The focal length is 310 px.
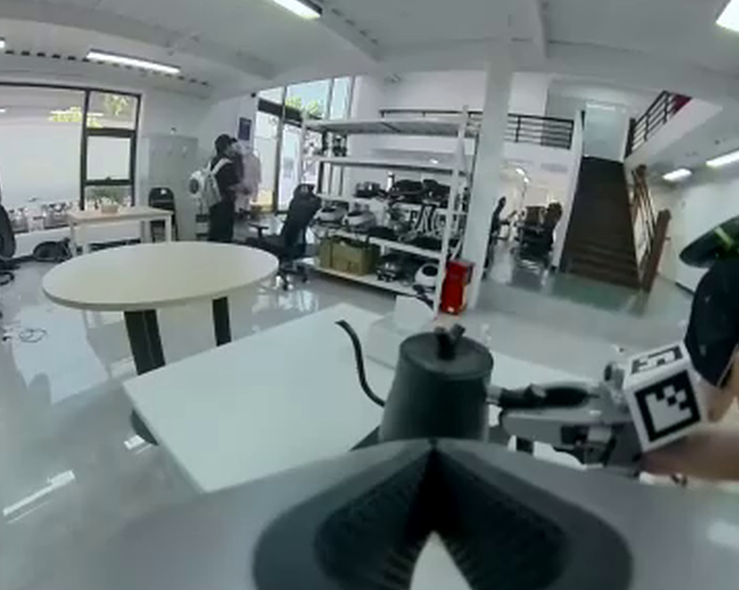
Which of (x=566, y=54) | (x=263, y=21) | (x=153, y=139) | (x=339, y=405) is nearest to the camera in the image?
(x=339, y=405)

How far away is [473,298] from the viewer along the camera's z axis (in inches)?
124.53

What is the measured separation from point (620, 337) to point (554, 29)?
311.4 cm

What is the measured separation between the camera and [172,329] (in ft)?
7.81

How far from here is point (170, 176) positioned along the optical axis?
15.060ft

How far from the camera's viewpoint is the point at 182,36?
8.830ft

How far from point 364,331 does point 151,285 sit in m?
0.77

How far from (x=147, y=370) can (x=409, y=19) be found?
3430mm

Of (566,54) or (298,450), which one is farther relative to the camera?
(566,54)

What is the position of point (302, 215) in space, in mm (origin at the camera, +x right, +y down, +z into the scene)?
(-687, -796, 3111)

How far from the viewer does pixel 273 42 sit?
10.309 ft

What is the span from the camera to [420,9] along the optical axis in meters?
2.19

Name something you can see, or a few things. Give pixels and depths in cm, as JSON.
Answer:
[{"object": "kettle", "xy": [438, 388], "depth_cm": 28.1}]

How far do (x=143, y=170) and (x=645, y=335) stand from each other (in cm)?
705.4

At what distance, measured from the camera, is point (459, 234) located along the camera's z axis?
3100 millimetres

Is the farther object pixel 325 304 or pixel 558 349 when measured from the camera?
pixel 325 304

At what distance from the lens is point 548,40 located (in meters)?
2.12

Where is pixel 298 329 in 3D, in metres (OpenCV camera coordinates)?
(-0.172, 0.082, 0.753)
